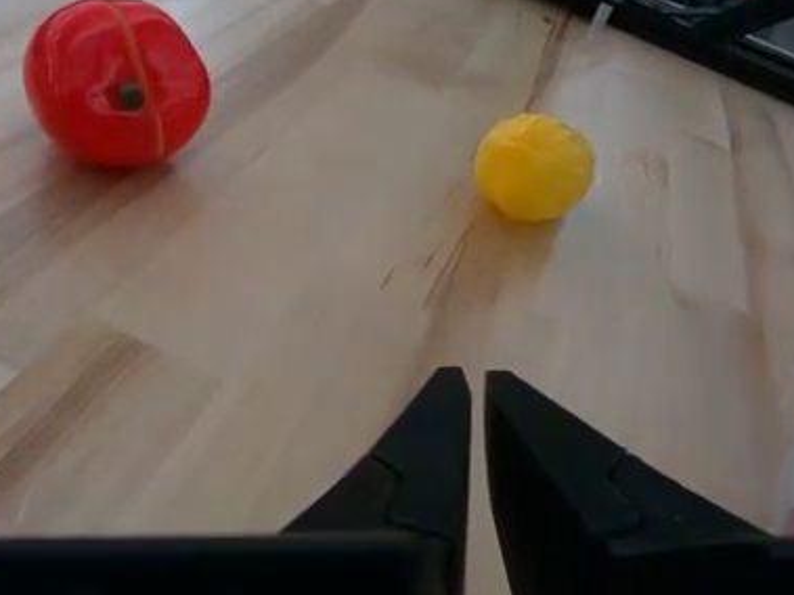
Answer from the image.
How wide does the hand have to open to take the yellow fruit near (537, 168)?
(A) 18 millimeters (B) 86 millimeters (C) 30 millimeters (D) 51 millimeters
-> D
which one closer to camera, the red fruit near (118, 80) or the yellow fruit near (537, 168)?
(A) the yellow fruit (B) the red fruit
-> B
